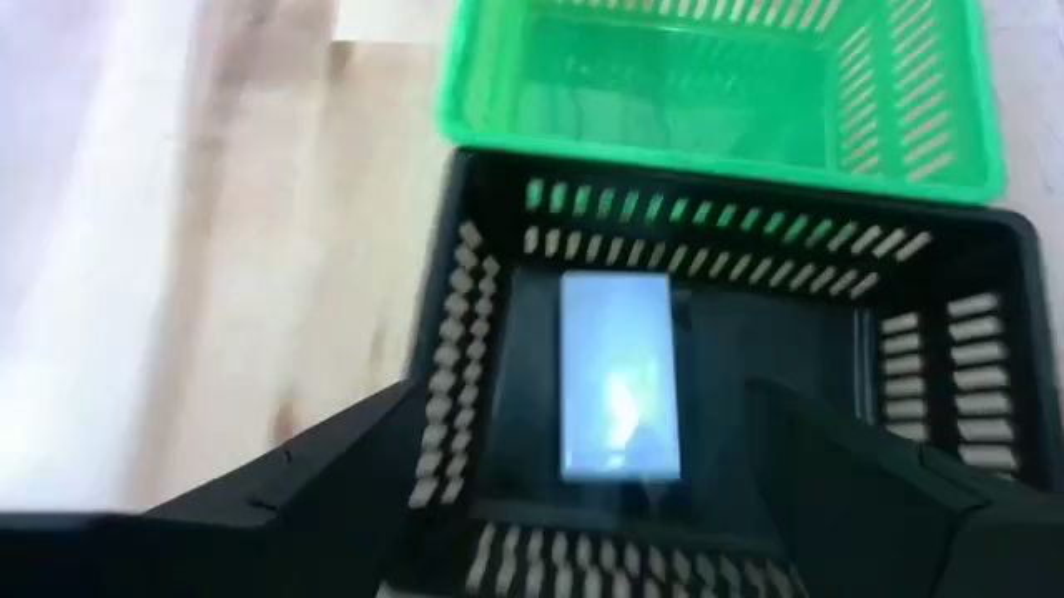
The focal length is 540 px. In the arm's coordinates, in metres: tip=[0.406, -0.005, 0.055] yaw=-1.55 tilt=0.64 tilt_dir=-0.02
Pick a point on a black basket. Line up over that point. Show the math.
Black basket: pixel (444, 359)
Spot straight below the gripper: (567, 419)
Offset right in the image ≈ -0.034 m
Offset up in the image ≈ 0.013 m
Image right, in the arm's axes = (cos(yaw), sin(yaw)) = (cos(-1.55), sin(-1.55)) = (0.021, -1.000)
Image up, in the arm's axes = (-sin(yaw), cos(yaw)) = (1.000, 0.021)
Move = offset right * image right + offset up * image up = -0.034 * (0.021, -1.000) + 0.013 * (1.000, 0.021) = (0.012, 0.034) m
Target = tip + move = (0.406, -0.005) + (0.012, 0.034) = (0.418, 0.029) m
Distance to move = sqrt(0.012^2 + 0.034^2) = 0.036 m
Lined up already (within 0.02 m)? 0.036 >= 0.02, so no
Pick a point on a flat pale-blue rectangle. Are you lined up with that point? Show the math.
Flat pale-blue rectangle: pixel (619, 399)
Spot straight below the gripper: (567, 419)
Offset right in the image ≈ 0.015 m
Offset up in the image ≈ 0.006 m
Image right, in the arm's axes = (cos(yaw), sin(yaw)) = (cos(-1.55), sin(-1.55)) = (0.021, -1.000)
Image up, in the arm's axes = (-sin(yaw), cos(yaw)) = (1.000, 0.021)
Move = offset right * image right + offset up * image up = 0.015 * (0.021, -1.000) + 0.006 * (1.000, 0.021) = (0.006, -0.015) m
Target = tip + move = (0.406, -0.005) + (0.006, -0.015) = (0.412, -0.020) m
Distance to move = sqrt(0.006^2 + (-0.015)^2) = 0.016 m
Lined up (within 0.02 m)? 0.016 < 0.02, so yes
